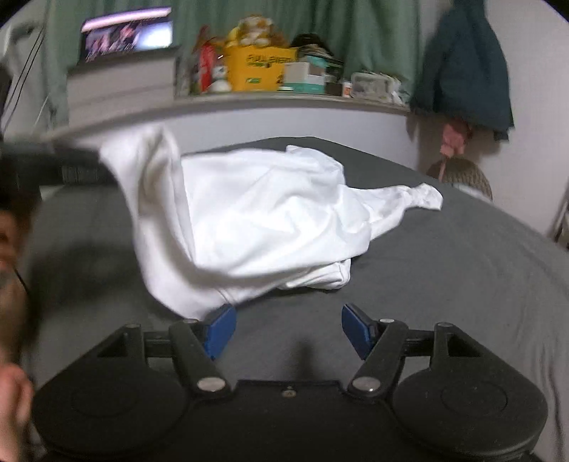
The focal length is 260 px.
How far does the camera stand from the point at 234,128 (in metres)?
0.66

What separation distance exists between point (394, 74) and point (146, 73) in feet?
3.91

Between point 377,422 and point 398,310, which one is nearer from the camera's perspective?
point 377,422

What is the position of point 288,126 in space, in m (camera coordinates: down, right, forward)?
(-0.386, -0.001, 0.773)

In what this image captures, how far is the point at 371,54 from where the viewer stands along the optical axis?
3.659 ft

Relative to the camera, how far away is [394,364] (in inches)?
2.60

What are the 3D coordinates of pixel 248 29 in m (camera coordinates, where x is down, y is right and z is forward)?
(-0.954, -0.178, 0.847)

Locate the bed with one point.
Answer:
[444,284]

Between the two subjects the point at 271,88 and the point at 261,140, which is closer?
the point at 261,140

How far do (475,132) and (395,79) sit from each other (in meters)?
0.61

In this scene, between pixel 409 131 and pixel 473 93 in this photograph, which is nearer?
pixel 473 93

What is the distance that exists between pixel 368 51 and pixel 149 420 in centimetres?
160.5

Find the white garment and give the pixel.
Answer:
(263,220)

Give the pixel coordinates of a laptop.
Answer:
[128,32]

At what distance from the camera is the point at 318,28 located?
117.2 cm

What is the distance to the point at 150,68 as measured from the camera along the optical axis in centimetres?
44.3

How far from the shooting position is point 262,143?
732mm

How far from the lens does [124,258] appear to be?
30.6 centimetres

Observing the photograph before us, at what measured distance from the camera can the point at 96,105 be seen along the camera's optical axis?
407mm

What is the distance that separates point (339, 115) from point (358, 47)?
26.06 inches
